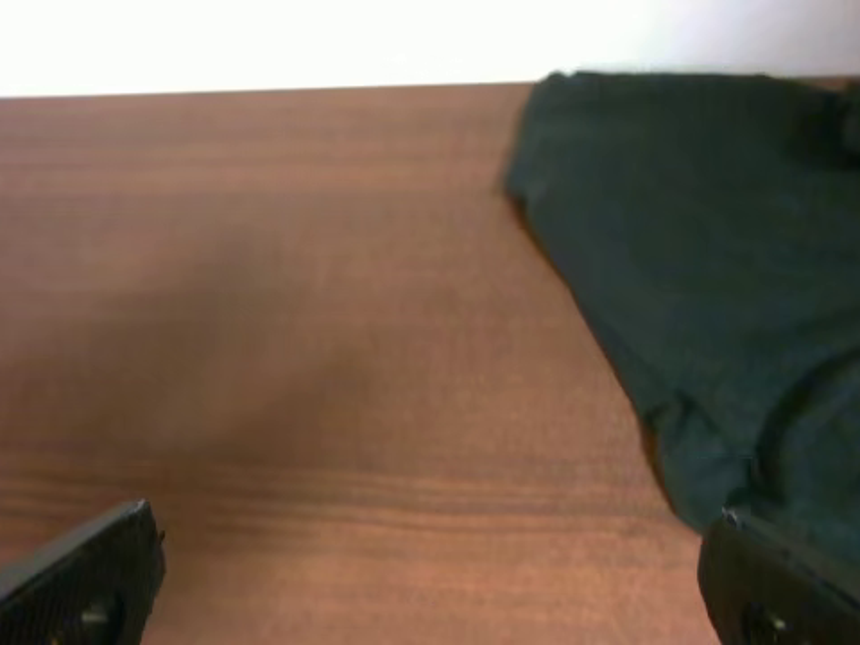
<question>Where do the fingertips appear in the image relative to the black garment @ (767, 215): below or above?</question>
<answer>Below.</answer>
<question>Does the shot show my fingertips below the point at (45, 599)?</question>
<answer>No.</answer>
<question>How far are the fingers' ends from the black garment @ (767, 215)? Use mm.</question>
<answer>Roughly 416mm.</answer>
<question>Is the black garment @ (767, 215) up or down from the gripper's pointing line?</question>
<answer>Down.</answer>
